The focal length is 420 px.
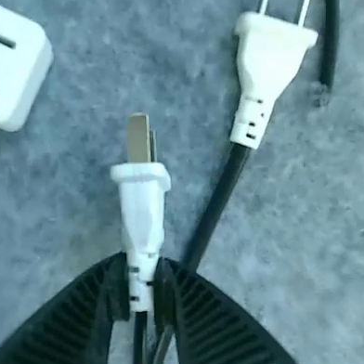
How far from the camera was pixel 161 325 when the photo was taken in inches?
4.55

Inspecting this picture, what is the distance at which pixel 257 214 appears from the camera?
0.462ft

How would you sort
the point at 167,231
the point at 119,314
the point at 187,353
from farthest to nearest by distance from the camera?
the point at 167,231 → the point at 119,314 → the point at 187,353

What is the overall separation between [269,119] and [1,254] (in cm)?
9.6

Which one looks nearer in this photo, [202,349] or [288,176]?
[202,349]

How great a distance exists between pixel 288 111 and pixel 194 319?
0.077 m

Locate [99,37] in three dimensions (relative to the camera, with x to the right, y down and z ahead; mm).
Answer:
(-26, -45, 130)

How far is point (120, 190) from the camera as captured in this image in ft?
0.370

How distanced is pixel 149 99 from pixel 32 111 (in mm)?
37

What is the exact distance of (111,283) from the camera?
0.110 m

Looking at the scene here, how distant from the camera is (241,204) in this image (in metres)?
0.140

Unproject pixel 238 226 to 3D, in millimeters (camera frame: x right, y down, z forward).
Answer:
(19, 15, 140)

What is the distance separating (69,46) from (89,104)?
0.74 inches

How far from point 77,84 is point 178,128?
0.112ft

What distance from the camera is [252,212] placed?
5.53 inches

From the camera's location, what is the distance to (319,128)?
142 millimetres

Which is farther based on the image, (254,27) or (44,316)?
(254,27)

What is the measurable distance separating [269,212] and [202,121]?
0.038 meters

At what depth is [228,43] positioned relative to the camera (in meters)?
0.136

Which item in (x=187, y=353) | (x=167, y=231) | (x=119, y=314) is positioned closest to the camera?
(x=187, y=353)

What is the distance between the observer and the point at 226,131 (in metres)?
0.138

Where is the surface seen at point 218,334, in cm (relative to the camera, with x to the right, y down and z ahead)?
(0.8, 3.4, 9.3)

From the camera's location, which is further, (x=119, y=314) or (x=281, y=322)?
(x=281, y=322)
